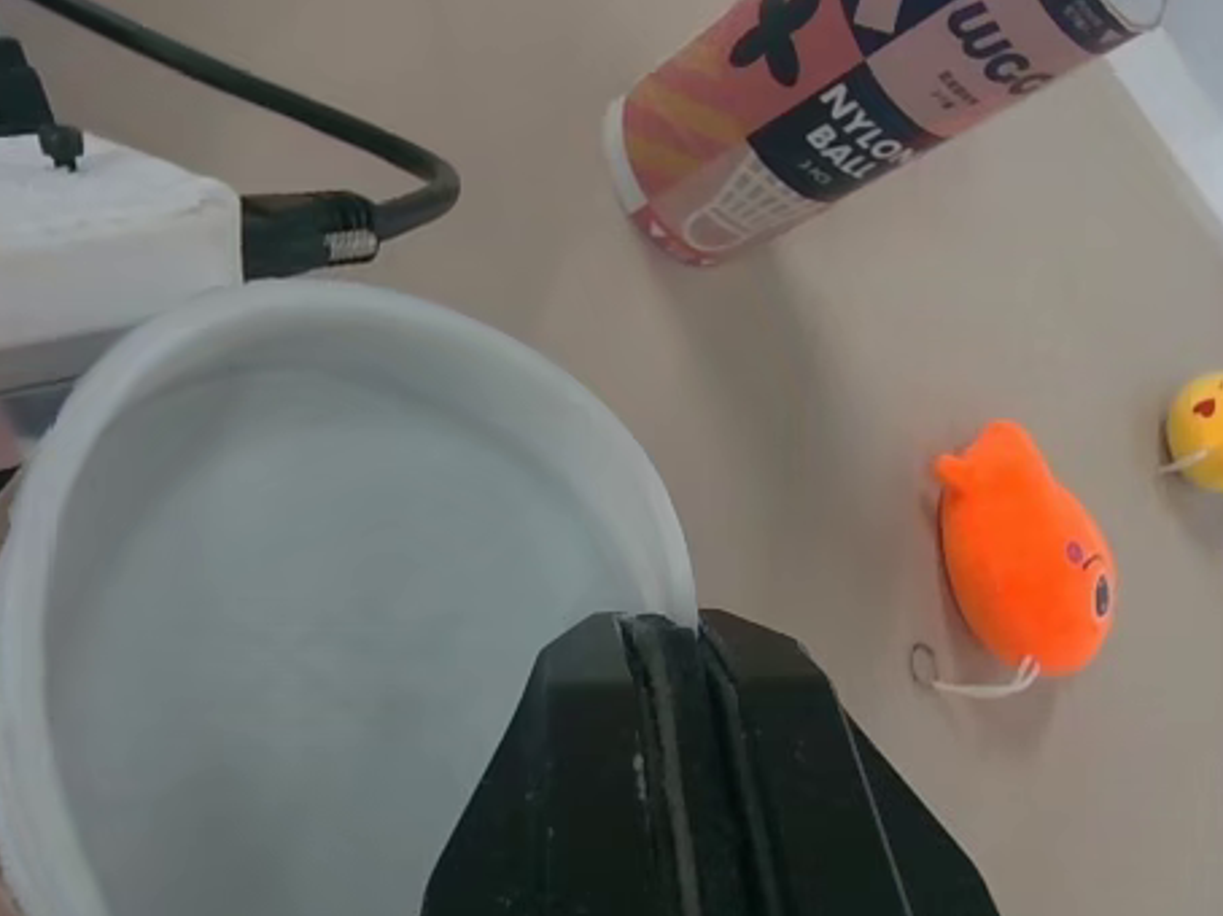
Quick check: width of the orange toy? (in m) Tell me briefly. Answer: Around 0.062 m, I'd say.
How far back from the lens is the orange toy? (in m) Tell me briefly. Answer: I'd say 0.393 m.
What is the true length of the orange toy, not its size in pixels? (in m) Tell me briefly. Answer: around 0.092 m
